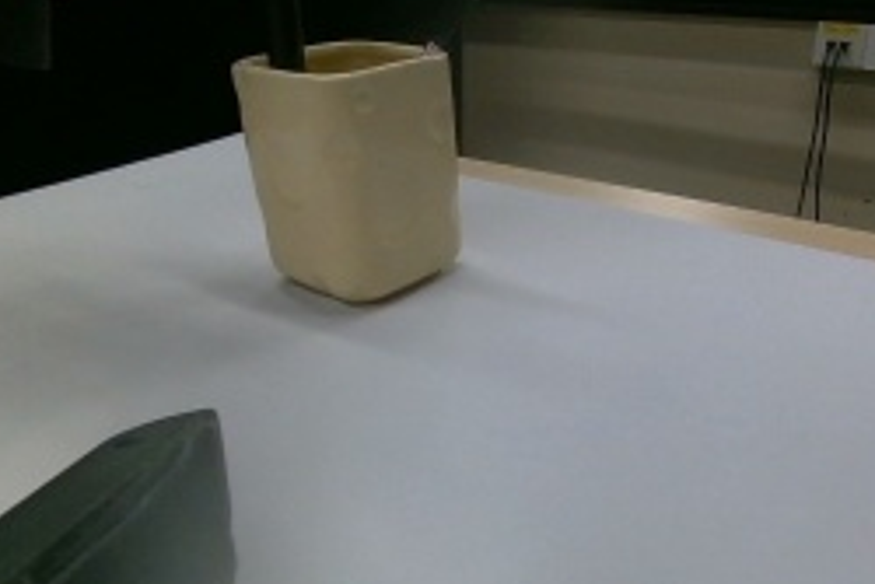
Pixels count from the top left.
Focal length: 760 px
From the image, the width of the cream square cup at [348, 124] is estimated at 10cm.
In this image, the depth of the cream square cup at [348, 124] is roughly 32cm.
